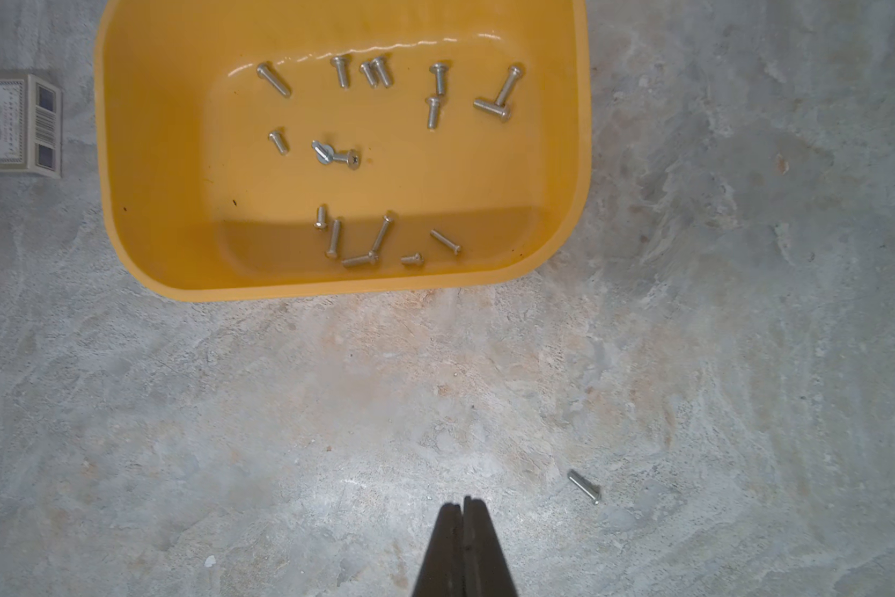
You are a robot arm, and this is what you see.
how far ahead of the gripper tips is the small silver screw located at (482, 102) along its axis 7.8 inches more.
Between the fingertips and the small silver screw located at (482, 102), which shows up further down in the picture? In the picture, the fingertips appear further down.
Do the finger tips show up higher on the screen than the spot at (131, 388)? No.
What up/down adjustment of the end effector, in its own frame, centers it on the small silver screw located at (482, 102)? Approximately 3.8 inches up.
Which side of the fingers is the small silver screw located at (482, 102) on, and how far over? Looks like 0.4 inches to the right.
